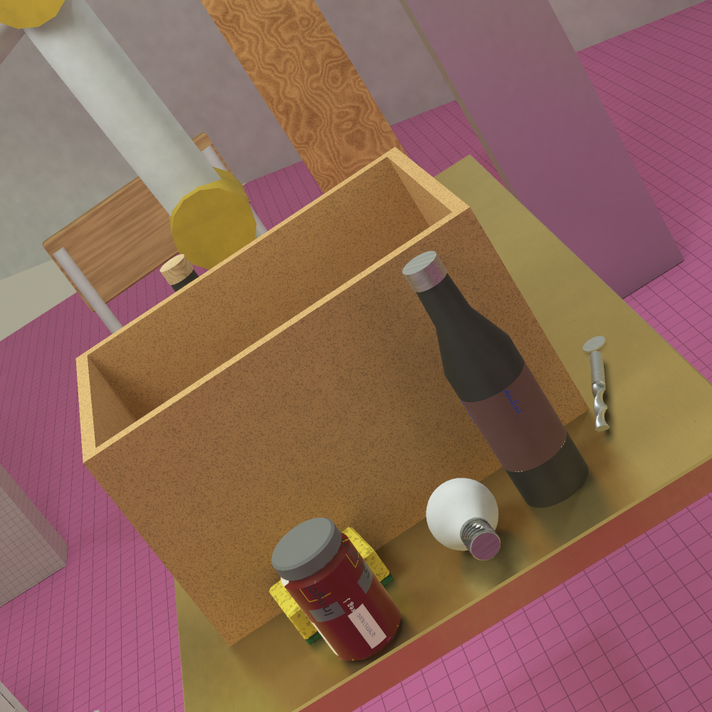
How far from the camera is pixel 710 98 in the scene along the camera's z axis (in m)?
3.878

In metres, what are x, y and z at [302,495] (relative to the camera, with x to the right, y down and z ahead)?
(-0.046, 0.119, 1.182)

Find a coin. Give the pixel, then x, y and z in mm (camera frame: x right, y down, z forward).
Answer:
(594, 344), at (224, -11, 1298)

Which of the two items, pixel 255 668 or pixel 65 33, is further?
pixel 65 33

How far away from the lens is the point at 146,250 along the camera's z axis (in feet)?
9.760

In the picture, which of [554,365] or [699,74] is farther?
[699,74]

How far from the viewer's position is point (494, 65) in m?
2.954

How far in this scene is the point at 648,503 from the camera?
3.512ft

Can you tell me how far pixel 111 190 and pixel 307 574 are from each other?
5.249 metres

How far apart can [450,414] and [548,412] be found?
110 millimetres

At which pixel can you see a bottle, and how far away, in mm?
(498, 390), 1076 mm

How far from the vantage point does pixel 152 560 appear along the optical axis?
3.421 m

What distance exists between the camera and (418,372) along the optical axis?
1.167 m

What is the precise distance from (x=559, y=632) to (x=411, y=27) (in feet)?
10.337

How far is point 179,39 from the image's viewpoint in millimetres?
5465

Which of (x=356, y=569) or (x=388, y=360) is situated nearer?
(x=356, y=569)

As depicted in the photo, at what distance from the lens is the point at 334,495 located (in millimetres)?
1189

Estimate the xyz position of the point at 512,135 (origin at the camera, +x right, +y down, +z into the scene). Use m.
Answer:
(0.342, -0.482, 3.016)

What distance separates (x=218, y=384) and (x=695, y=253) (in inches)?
89.27
